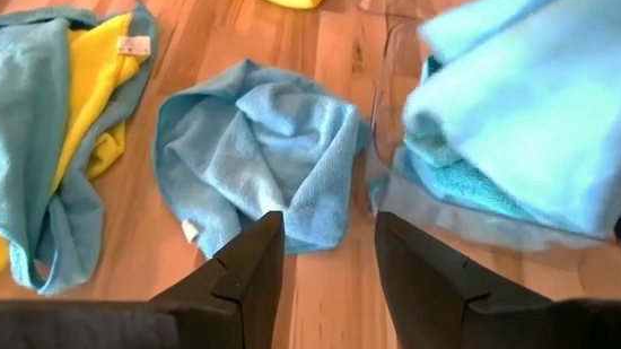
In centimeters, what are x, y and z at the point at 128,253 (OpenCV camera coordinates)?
(-15.7, 6.8, 31.2)

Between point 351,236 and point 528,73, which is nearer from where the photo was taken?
point 528,73

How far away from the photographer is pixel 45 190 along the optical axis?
28.8cm

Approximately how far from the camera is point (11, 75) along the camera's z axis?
0.995 feet

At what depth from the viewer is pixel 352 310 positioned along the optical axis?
31.1 centimetres

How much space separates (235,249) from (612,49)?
255 mm

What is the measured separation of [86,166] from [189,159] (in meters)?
0.089

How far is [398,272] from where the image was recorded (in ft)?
0.291

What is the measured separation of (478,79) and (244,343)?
9.81 inches

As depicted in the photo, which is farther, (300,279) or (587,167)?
(300,279)

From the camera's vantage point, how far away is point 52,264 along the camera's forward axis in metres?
0.262

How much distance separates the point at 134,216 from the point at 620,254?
0.461 m

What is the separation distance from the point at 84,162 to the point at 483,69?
0.329 m

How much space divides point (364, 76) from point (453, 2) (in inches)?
8.07

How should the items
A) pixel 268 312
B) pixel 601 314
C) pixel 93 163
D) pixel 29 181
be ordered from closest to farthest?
pixel 601 314, pixel 268 312, pixel 29 181, pixel 93 163

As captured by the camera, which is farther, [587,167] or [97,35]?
[97,35]

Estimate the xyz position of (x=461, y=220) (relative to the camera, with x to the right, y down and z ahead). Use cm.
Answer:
(12.7, 3.9, 31.1)

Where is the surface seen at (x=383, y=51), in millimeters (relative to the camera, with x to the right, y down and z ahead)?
(91, -155, 458)

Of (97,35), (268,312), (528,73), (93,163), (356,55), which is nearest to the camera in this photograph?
(268,312)

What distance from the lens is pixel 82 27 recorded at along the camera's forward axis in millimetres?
392

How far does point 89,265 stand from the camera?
28.7 cm

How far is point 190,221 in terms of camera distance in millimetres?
309

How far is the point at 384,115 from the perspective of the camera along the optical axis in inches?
16.18
